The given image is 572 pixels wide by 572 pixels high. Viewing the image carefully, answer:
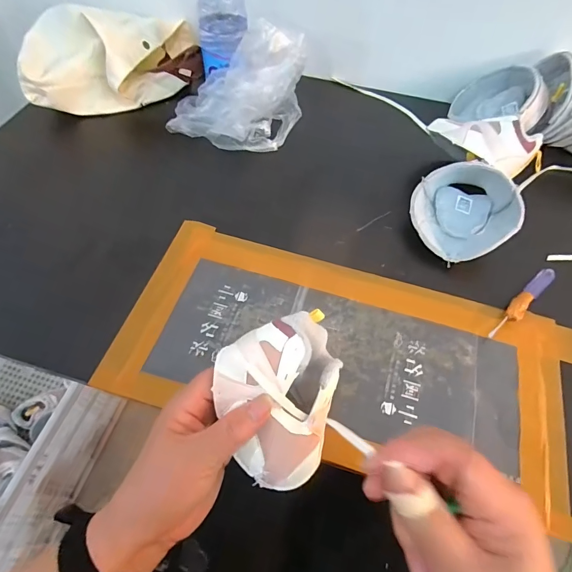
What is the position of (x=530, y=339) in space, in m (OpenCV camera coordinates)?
(0.257, 0.056, 0.398)

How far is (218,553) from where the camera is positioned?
0.412 m

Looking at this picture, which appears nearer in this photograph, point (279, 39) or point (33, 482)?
point (279, 39)

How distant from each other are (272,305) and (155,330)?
12.5cm

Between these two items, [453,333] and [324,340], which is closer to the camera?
[324,340]

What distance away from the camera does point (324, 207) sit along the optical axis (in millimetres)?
642

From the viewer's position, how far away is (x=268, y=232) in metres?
0.627

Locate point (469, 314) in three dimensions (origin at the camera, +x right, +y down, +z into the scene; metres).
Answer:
(0.199, 0.031, 0.410)

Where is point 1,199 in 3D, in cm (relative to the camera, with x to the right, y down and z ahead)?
(-36.8, -11.1, 48.9)

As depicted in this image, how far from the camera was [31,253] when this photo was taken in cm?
48.4

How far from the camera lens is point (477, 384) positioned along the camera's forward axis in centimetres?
36.9

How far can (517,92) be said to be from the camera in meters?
0.578

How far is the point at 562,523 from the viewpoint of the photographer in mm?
308

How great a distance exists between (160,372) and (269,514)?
21.7 cm

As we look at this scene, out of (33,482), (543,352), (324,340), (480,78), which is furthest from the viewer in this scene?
(33,482)

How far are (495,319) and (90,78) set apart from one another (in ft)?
2.096

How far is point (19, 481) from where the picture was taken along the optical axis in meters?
0.713

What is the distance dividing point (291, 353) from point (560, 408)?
0.896 feet

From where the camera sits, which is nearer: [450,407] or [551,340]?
[450,407]

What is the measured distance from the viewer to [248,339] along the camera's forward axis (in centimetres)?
29.7

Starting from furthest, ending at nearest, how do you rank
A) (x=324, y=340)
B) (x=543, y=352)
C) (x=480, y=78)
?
(x=480, y=78) > (x=543, y=352) > (x=324, y=340)

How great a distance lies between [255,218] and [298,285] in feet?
0.747

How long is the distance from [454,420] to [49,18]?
770 millimetres
